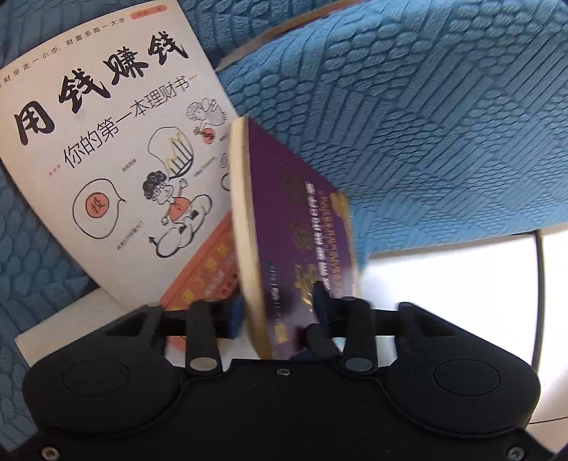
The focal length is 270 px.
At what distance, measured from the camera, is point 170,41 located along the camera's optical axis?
13.6 centimetres

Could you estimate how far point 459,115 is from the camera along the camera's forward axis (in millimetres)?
163

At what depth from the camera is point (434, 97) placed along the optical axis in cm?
15.6

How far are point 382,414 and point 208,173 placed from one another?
16.4cm

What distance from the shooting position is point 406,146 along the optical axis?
0.697ft

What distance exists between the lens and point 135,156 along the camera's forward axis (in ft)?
0.424

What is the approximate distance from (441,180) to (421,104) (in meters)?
0.110

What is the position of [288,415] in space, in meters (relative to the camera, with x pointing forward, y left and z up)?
(0.046, -0.001, -0.039)

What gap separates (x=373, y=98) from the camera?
16.9 cm

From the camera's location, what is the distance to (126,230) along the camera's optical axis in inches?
4.99

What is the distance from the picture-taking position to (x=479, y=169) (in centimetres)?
21.2

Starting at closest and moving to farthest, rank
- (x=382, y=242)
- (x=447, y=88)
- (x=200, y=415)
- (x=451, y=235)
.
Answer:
1. (x=200, y=415)
2. (x=447, y=88)
3. (x=451, y=235)
4. (x=382, y=242)

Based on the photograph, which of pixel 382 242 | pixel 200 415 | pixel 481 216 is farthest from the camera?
pixel 382 242

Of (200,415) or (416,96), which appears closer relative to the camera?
(200,415)

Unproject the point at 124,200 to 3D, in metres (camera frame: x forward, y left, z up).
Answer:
(0.125, 0.086, 0.016)

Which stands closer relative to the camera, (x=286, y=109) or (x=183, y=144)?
(x=183, y=144)

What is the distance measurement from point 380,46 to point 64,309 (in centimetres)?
23.1

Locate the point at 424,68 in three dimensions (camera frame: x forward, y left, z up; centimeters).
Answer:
(13.4, -9.3, 10.7)

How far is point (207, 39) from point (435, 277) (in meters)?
0.486

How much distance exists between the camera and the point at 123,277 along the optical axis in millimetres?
124

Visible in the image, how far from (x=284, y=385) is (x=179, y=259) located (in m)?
0.118

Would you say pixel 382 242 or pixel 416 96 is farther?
pixel 382 242

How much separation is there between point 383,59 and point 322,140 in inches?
3.80
